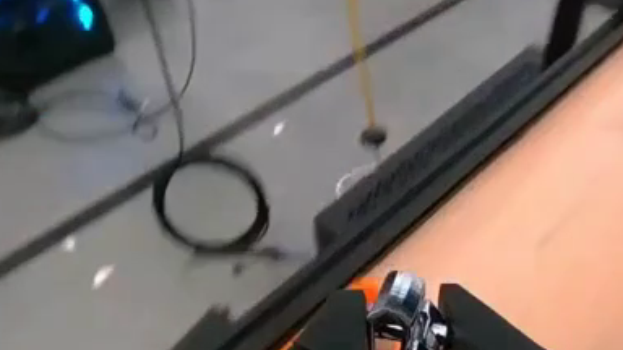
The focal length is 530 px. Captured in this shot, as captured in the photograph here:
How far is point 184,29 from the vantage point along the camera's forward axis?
2.34 metres

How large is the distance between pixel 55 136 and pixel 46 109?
190 millimetres

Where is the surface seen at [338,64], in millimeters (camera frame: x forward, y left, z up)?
(2051, -108, 423)

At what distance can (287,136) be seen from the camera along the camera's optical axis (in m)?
1.76

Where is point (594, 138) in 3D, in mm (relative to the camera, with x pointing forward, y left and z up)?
(364, -204, 26)

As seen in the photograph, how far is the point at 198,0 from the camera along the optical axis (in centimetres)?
253.5

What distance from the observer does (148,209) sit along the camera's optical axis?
157.9cm

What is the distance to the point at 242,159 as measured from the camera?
1.70 m

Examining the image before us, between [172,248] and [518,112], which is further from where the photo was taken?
[172,248]

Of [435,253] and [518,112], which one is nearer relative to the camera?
[435,253]

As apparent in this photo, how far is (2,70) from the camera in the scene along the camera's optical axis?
2037 millimetres

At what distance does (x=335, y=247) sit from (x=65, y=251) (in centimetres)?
139.6

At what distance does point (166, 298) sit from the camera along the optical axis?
1.34 m

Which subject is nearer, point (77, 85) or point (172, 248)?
point (172, 248)

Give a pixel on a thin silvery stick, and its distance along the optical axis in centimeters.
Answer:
(399, 308), 9.0 centimeters

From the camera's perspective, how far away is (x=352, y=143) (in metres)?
1.70

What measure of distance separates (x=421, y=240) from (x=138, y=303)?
1.18 meters

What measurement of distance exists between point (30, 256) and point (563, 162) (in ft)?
4.93
